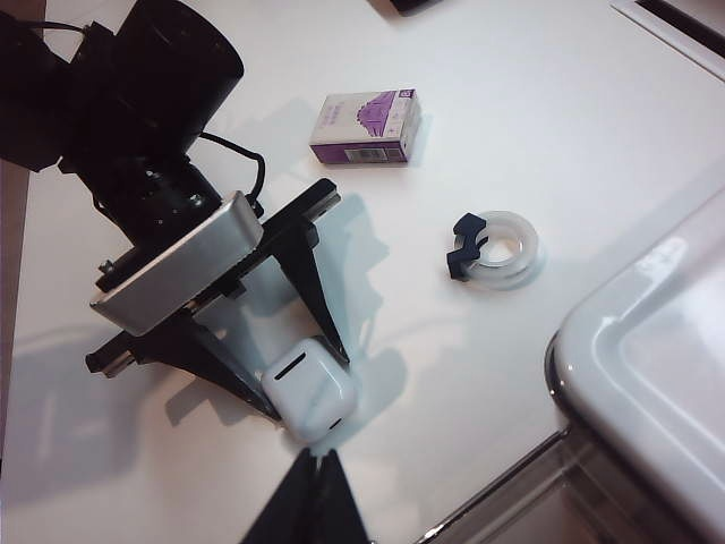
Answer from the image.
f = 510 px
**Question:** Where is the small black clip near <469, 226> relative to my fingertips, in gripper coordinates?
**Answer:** right by 6.6 cm, down by 6.2 cm and forward by 22.5 cm

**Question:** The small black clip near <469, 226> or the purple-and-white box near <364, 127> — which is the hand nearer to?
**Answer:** the small black clip

